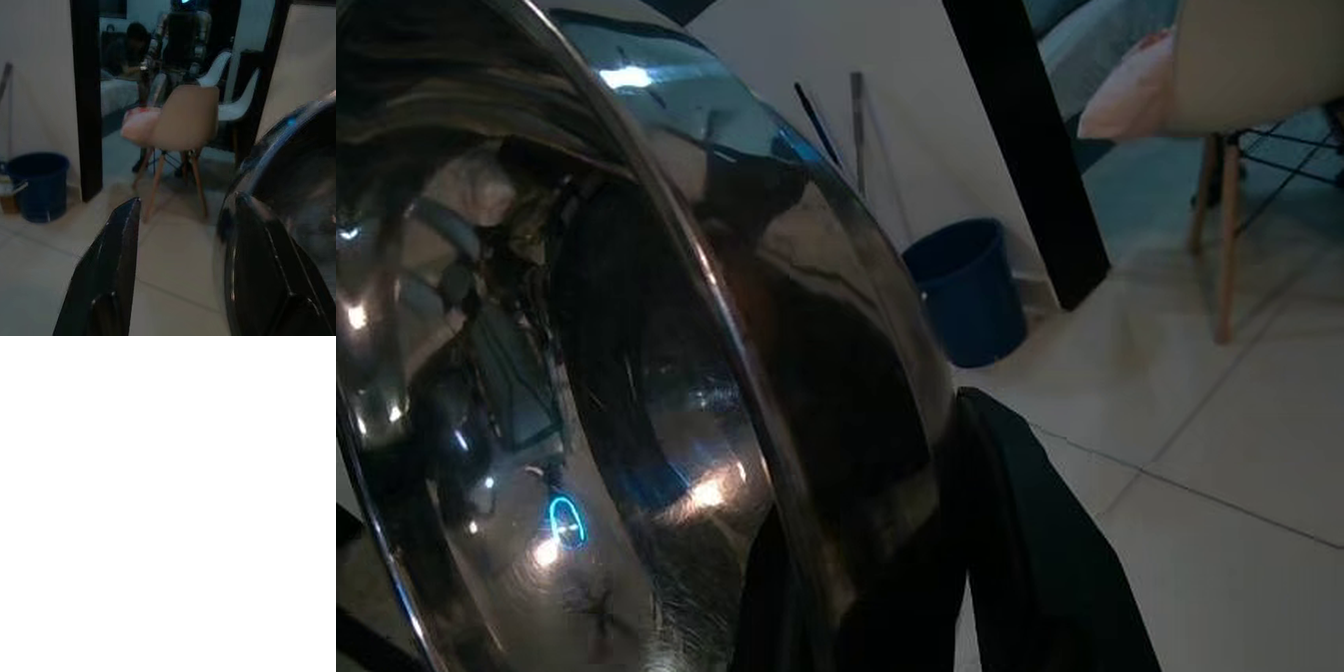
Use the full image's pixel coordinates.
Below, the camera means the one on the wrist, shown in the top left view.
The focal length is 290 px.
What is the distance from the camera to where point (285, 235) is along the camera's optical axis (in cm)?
8.0

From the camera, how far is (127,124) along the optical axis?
1.180 m

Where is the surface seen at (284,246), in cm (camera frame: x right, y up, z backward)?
(3.1, -2.1, -7.6)

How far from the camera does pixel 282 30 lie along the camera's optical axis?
1.087 metres

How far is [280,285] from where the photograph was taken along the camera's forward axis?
69 mm

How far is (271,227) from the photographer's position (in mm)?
82

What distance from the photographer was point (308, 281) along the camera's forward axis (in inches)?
2.71

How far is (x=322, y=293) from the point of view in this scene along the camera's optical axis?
0.067 metres

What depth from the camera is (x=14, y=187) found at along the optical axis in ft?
4.114

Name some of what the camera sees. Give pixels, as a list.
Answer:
- bowl [316,210]
